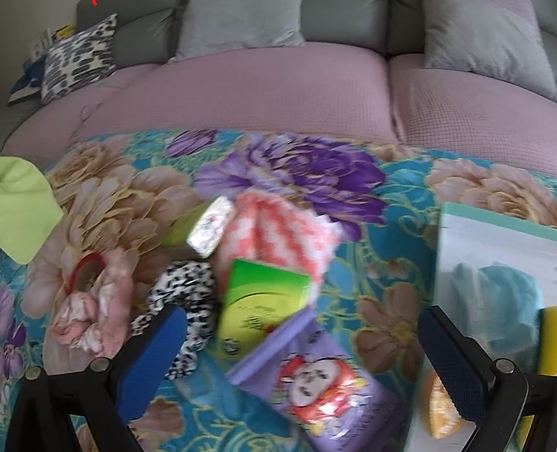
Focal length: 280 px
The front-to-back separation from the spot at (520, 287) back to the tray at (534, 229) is 4.1 centimeters.
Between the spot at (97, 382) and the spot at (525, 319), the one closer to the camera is the spot at (97, 382).
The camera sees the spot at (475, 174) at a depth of 25.1 centimeters.
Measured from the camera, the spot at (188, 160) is 31.9 centimeters away.
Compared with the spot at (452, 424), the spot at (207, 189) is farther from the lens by 17.8 centimeters.
